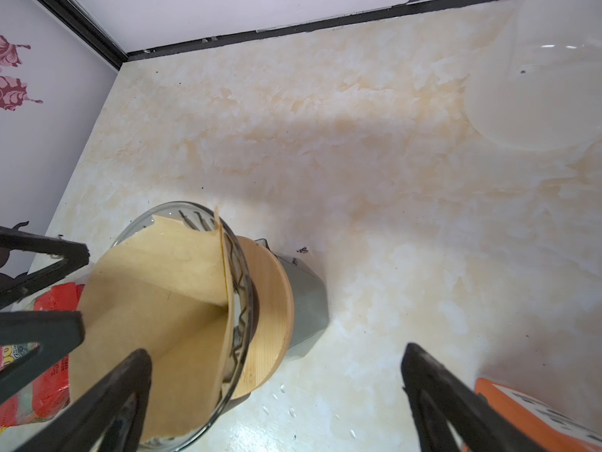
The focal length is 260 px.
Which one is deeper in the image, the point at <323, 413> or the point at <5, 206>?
the point at <5, 206>
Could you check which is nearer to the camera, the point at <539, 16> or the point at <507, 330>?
the point at <507, 330>
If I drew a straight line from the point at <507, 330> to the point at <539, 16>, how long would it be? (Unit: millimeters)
282 mm
